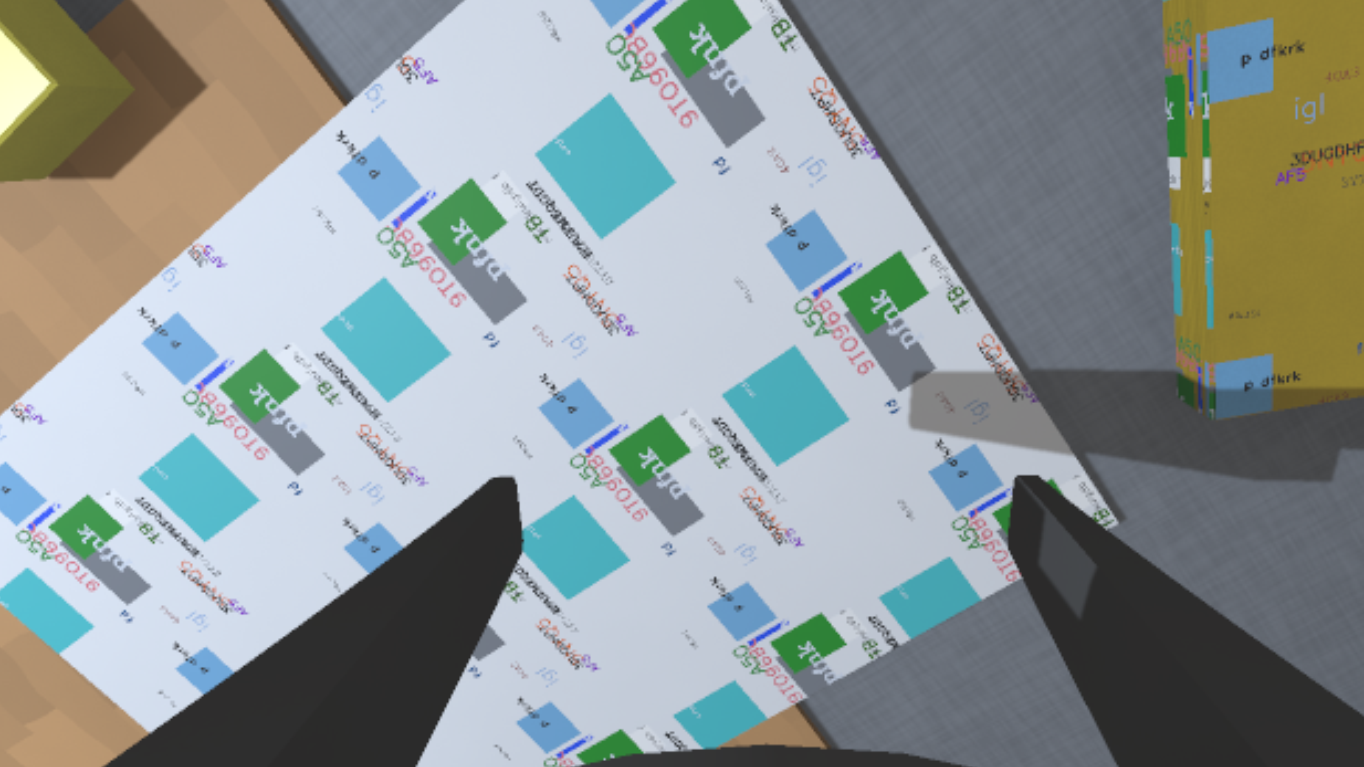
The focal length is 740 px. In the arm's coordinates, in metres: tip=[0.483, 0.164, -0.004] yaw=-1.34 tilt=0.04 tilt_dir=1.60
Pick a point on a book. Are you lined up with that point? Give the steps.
Book: at (1360, 80)
Where the gripper would land: (776, 379)
Error right in the image ≈ 0.127 m
Error up in the image ≈ 0.075 m
Image right, in the arm's axes = (cos(yaw), sin(yaw)) = (cos(-1.34), sin(-1.34)) = (0.229, -0.973)
Image up, in the arm's axes = (-sin(yaw), cos(yaw)) = (0.973, 0.229)
Move = error right · image right + error up · image up = 0.127 · (0.229, -0.973) + 0.075 · (0.973, 0.229) = (0.102, -0.106) m
Target = tip + move = (0.483, 0.164) + (0.102, -0.106) = (0.585, 0.058) m
Distance to move = √(0.102² + (-0.106)²) = 0.147 m
Lined up (within 0.02 m)? 0.147 ≥ 0.02, so no
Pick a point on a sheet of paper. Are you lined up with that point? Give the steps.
Sheet of paper: at (562, 328)
Where the gripper would land: (776, 379)
Error right in the image ≈ -0.056 m
Error up in the image ≈ 0.014 m
Image right, in the arm's axes = (cos(yaw), sin(yaw)) = (cos(-1.34), sin(-1.34)) = (0.229, -0.973)
Image up, in the arm's axes = (-sin(yaw), cos(yaw)) = (0.973, 0.229)
Move = error right · image right + error up · image up = -0.056 · (0.229, -0.973) + 0.014 · (0.973, 0.229) = (0.001, 0.058) m
Target = tip + move = (0.483, 0.164) + (0.001, 0.058) = (0.484, 0.222) m
Distance to move = √(0.001² + 0.058²) = 0.058 m
Lined up (within 0.02 m)? 0.058 ≥ 0.02, so no
